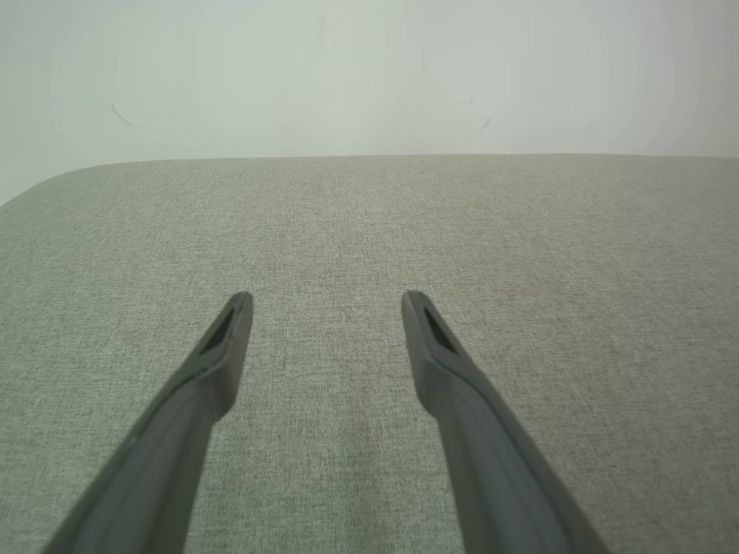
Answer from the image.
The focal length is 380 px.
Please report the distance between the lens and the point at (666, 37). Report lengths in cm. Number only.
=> 55.7
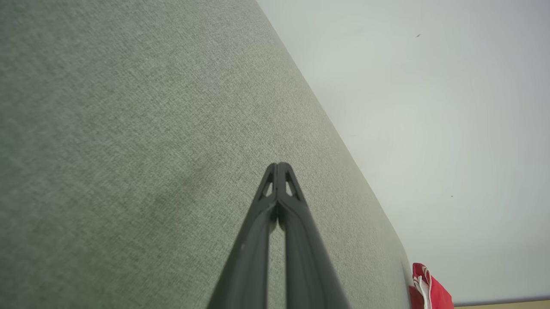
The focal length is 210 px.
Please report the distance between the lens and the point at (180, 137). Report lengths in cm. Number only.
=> 12.7
